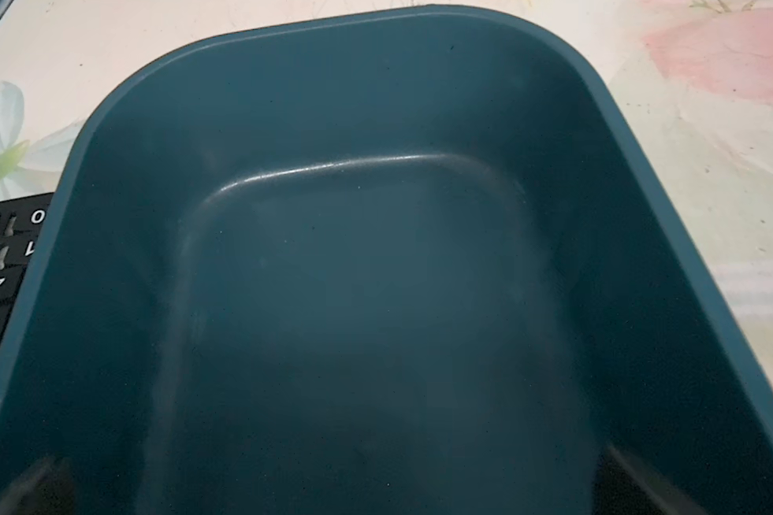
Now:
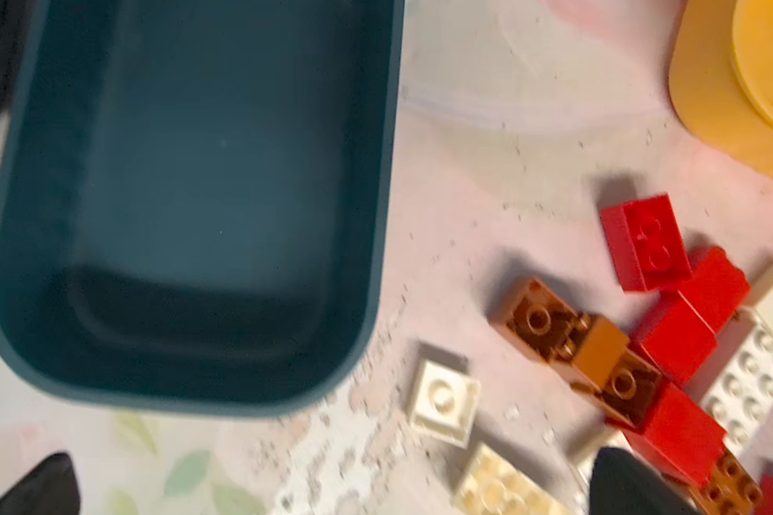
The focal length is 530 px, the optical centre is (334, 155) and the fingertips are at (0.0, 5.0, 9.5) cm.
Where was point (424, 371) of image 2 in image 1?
out of view
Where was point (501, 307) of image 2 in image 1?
out of view
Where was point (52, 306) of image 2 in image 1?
out of view
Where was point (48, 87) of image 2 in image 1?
[48, 427]
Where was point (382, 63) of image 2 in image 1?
[629, 237]
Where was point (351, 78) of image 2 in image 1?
[553, 288]
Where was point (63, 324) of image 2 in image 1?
out of view
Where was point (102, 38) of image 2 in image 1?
[150, 332]
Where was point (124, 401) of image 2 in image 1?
out of view
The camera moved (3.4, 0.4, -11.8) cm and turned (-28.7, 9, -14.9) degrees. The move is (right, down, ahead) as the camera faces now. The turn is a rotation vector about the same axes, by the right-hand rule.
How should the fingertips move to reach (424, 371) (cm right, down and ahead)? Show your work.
In image 1: out of view, so can't triangulate
Estimated depth ≈ 28.6 cm
Right of the camera ≈ 4.9 cm
Down from the camera ≈ 10.9 cm
Offset = (right, down, depth) − fingertips = (4.9, 10.9, 28.6) − (0.0, 5.0, 9.5) = (4.9, 5.9, 19.1) cm
Between the fingers? no
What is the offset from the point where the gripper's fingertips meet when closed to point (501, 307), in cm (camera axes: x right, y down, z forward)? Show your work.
In image 1: out of view, so can't triangulate
Estimated depth ≈ 29.3 cm
Right of the camera ≈ 9.3 cm
Down from the camera ≈ 7.8 cm
Offset = (right, down, depth) − fingertips = (9.3, 7.8, 29.3) − (0.0, 5.0, 9.5) = (9.3, 2.8, 19.8) cm
Between the fingers? no
